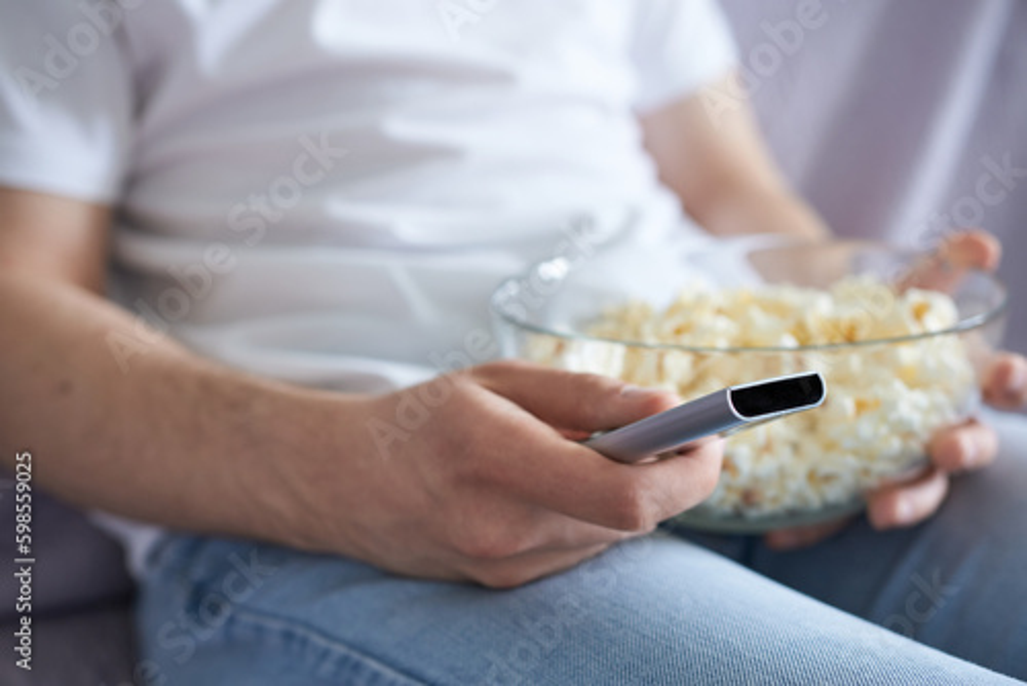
Operator: how long the glass bowl is? [centimetres]
Robot: I'd put the glass bowl at 22.8 cm.
Operator: In the real world, how long is the bowl rim? [centimetres]
Robot: around 23.7 cm
